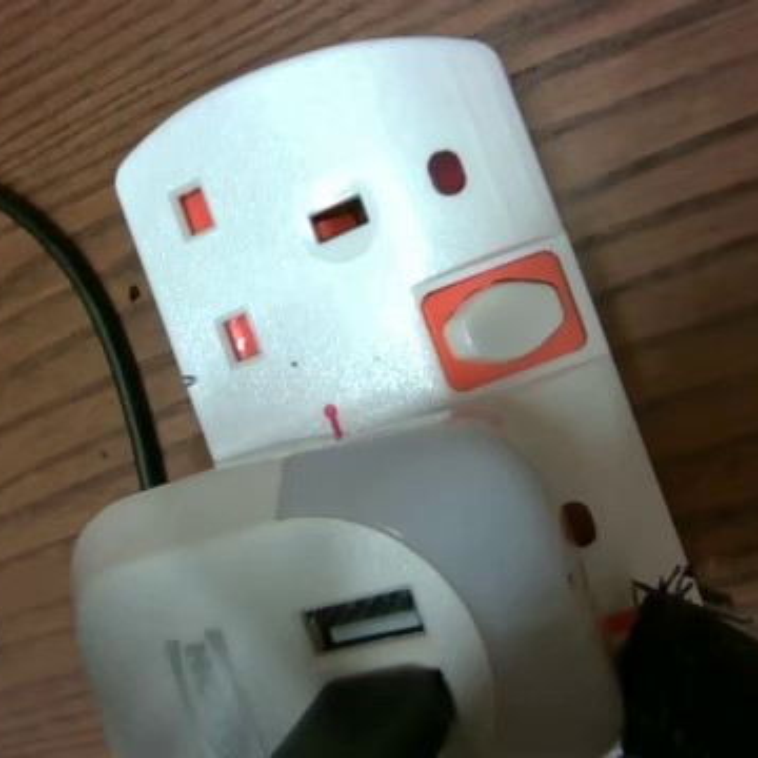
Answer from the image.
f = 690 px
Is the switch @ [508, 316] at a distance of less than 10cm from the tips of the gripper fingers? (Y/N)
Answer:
Y
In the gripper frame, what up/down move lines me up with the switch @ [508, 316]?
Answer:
3.7cm up
